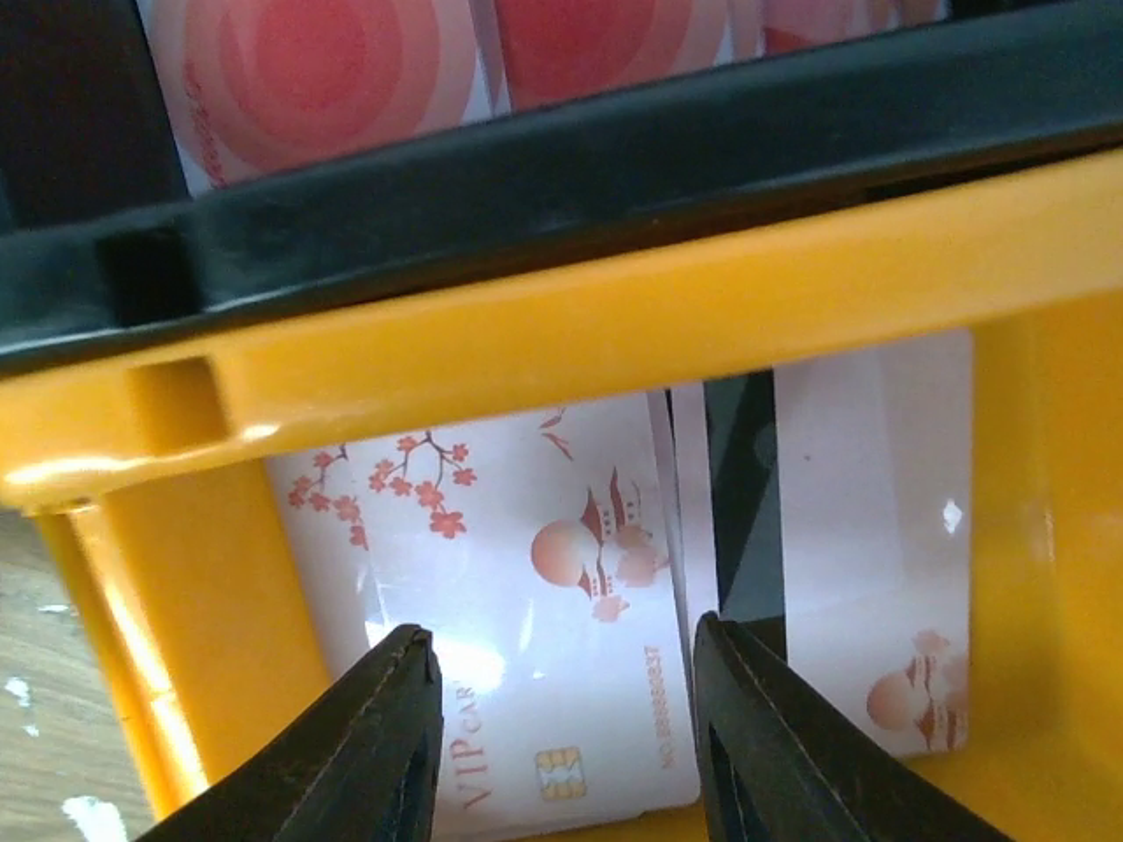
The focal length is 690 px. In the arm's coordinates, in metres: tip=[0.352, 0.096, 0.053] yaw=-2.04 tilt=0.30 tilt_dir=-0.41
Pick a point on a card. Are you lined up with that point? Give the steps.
Card: pixel (516, 527)
Spot straight below the gripper: (570, 573)
Gap right in the image ≈ -0.009 m
Gap up in the image ≈ 0.009 m
Image right, in the arm's axes = (cos(yaw), sin(yaw)) = (cos(-2.04), sin(-2.04)) = (-0.452, -0.892)
Image up, in the arm's axes = (-sin(yaw), cos(yaw)) = (0.892, -0.452)
Move = gap right × image right + gap up × image up = -0.009 × (-0.452, -0.892) + 0.009 × (0.892, -0.452) = (0.012, 0.004) m
Goal = tip + move = (0.352, 0.096) + (0.012, 0.004) = (0.364, 0.100) m
Distance to move = √(0.012² + 0.004²) = 0.013 m
Lined up (within 0.02 m)? 0.013 < 0.02, so yes
